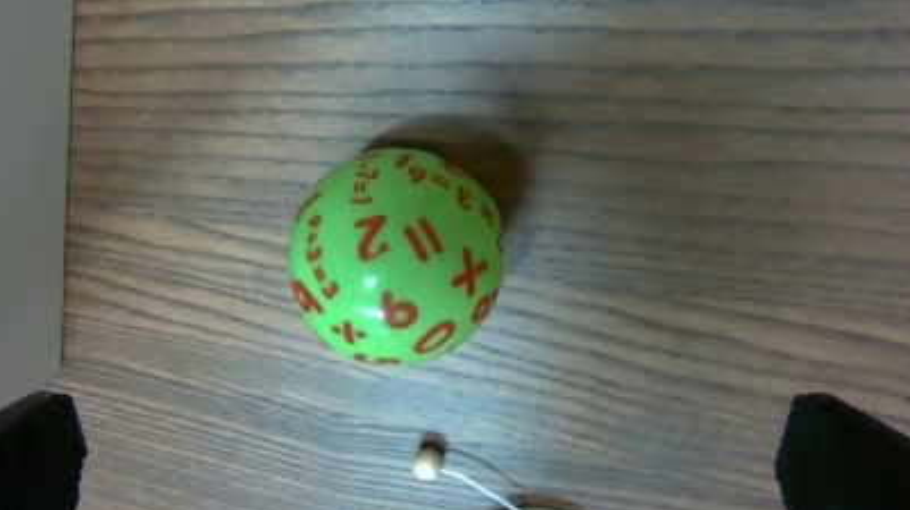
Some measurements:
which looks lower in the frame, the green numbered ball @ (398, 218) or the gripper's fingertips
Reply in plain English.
In the frame, the gripper's fingertips appear lower than the green numbered ball @ (398, 218).
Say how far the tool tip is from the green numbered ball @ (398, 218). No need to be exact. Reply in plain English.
About 11 cm straight-line.
